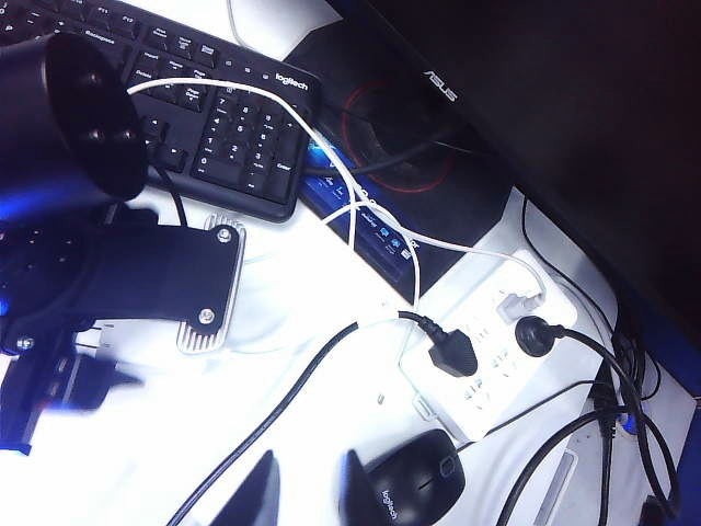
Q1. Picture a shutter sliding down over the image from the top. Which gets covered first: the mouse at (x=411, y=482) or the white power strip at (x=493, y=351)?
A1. the white power strip

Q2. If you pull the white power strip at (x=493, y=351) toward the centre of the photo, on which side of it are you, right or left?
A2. left

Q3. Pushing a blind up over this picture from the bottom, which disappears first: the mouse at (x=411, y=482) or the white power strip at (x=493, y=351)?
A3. the mouse

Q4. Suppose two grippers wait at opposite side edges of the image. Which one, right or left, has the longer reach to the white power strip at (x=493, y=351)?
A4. left

